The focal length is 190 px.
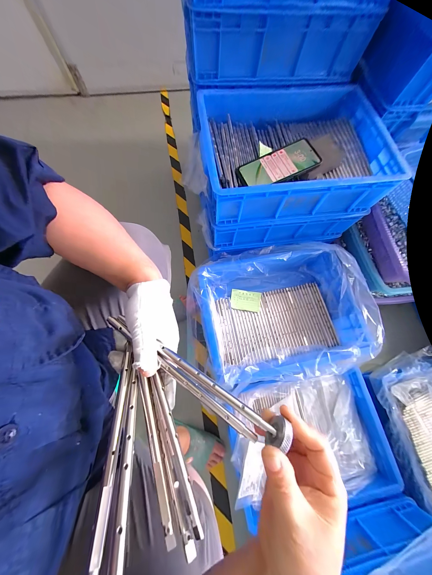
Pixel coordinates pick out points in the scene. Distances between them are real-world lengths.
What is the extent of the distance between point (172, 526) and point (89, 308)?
10.85 inches

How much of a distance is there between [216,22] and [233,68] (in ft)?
0.277

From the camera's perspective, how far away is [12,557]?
111mm

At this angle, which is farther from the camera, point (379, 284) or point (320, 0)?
point (379, 284)

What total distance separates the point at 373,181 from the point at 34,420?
23.61 inches

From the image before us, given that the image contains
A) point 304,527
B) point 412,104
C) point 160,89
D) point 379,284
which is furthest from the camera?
point 160,89

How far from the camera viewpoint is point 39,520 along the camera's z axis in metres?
0.129

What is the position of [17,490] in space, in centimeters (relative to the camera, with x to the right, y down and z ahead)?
(-14.0, 14.3, 13.1)

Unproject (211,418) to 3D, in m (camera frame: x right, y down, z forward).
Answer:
(-0.016, 0.423, 0.599)

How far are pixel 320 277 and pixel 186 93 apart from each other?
1.307 metres

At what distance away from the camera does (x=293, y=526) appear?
0.131 metres

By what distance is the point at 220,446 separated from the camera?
0.558m

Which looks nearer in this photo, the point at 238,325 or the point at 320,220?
the point at 320,220

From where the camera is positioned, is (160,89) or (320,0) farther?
(160,89)

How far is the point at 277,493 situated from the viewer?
0.455ft

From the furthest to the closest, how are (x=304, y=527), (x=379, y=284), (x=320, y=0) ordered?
(x=379, y=284)
(x=320, y=0)
(x=304, y=527)

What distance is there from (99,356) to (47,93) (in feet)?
5.293

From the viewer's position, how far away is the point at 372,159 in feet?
1.433

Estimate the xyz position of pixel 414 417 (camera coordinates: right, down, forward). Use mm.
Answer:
(532, 349, 498)

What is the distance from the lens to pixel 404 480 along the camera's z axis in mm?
477

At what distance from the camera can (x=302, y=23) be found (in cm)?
37.3

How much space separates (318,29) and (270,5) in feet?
0.421

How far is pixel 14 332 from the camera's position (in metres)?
0.164
